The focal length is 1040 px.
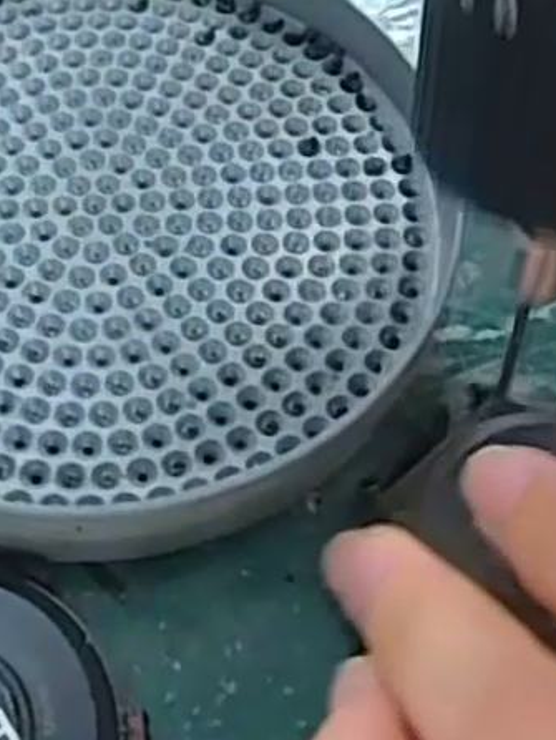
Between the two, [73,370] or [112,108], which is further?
[112,108]

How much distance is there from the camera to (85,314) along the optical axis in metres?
0.158

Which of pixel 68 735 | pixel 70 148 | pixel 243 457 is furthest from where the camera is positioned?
pixel 70 148

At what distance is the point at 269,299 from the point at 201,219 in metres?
0.018

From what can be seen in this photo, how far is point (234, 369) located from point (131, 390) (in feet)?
0.052

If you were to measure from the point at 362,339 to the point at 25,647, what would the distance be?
0.221 feet

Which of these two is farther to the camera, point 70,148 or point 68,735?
point 70,148

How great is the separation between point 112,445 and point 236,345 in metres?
0.025

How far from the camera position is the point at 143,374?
0.506 feet

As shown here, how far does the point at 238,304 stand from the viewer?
162 mm

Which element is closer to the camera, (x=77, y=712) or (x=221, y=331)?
(x=77, y=712)

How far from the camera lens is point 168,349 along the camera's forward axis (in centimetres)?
15.7

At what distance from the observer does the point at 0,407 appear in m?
0.149

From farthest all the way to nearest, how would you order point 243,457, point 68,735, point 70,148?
point 70,148, point 243,457, point 68,735

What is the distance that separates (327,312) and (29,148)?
0.059 meters

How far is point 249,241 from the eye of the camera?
0.168 m

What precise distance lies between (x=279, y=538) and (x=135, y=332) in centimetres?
3.7

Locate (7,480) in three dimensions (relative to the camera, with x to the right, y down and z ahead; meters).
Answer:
(-0.038, 0.015, 0.144)

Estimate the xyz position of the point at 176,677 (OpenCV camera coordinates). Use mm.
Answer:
(-14, 41, 141)

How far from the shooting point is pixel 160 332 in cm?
15.8

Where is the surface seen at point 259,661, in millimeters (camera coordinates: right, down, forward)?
(-3, 39, 144)

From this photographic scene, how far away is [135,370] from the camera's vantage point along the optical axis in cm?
15.4

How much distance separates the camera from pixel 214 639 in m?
0.145
